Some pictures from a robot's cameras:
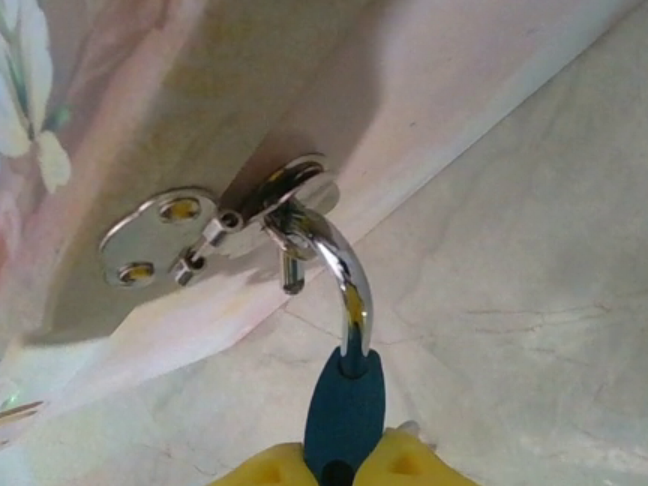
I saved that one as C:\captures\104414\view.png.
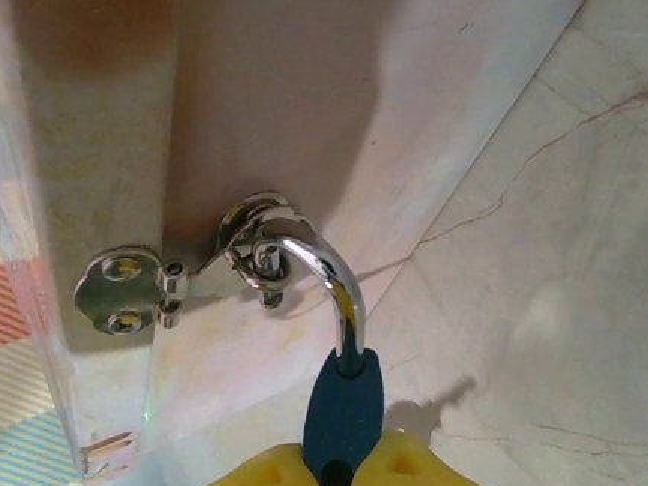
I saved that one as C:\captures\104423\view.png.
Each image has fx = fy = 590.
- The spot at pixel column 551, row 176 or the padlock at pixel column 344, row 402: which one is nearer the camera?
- the padlock at pixel column 344, row 402
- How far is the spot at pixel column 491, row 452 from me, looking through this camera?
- 14.7 cm
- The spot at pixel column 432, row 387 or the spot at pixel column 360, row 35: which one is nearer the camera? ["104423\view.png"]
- the spot at pixel column 360, row 35
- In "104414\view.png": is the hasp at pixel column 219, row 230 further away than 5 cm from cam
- yes
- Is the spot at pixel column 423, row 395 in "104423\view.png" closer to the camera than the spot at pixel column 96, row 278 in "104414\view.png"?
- no
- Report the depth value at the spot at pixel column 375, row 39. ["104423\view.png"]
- 7.0 cm
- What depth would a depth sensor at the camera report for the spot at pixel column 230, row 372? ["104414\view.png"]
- 20.6 cm
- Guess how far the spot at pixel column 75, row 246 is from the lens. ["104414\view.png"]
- 7.4 cm
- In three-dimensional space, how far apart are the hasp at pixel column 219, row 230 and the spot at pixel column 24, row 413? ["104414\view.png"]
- 8.0 cm
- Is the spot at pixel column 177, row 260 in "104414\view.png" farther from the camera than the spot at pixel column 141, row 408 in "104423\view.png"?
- no
